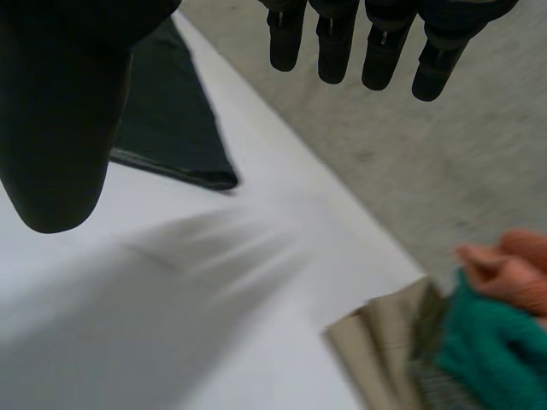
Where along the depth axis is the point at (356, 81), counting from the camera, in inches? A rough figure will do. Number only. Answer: 25
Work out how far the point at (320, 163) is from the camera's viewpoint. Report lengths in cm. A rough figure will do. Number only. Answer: 68
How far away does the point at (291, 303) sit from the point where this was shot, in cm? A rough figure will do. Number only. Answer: 28
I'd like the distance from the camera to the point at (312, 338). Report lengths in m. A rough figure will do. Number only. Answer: 0.26
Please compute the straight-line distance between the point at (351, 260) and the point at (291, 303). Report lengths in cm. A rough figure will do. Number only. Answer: 17
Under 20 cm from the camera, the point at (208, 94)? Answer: Nope.
